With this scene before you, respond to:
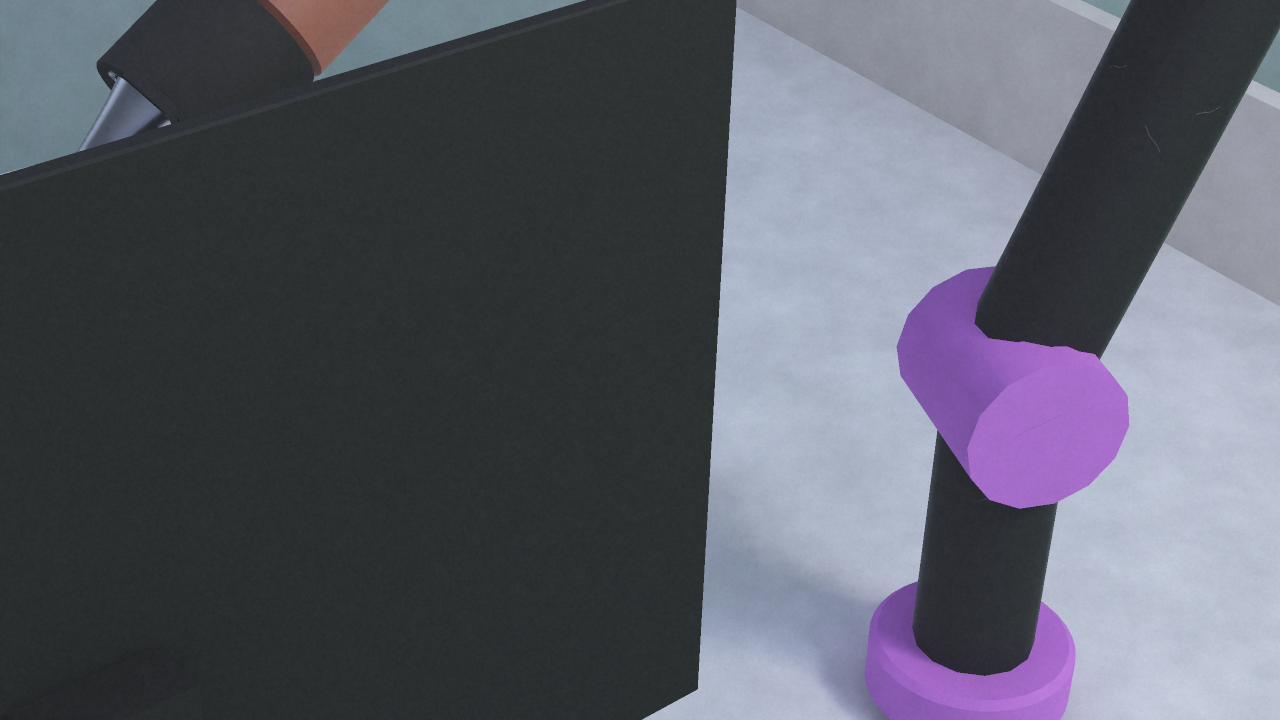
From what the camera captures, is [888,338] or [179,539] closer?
[179,539]

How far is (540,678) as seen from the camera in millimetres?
841

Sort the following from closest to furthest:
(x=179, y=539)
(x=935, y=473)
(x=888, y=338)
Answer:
(x=179, y=539)
(x=935, y=473)
(x=888, y=338)

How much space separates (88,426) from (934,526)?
1.671ft

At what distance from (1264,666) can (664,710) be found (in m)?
0.325

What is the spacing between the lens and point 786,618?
3.777 ft

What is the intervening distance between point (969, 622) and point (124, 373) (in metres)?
0.532

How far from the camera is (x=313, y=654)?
75.0 cm

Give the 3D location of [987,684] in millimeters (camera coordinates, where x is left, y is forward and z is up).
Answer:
(-175, 1059, -163)

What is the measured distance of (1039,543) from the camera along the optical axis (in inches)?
40.51

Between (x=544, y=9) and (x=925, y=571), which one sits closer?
(x=925, y=571)

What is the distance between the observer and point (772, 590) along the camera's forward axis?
117.1cm

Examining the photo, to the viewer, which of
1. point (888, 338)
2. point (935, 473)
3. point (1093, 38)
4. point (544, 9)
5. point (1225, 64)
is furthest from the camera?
point (544, 9)

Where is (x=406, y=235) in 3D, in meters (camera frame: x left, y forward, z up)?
(0.076, 0.690, 0.041)

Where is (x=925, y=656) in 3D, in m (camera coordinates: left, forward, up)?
(-0.146, 1.075, -0.151)

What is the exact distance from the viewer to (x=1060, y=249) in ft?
3.100

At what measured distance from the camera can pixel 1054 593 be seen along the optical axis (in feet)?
3.857

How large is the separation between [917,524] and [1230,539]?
0.181 m

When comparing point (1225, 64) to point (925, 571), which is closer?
point (1225, 64)

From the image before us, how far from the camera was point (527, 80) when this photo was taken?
2.276ft

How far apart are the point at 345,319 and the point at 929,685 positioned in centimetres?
47.4

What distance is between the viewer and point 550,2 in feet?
9.648

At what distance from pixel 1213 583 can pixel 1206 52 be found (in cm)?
39.7
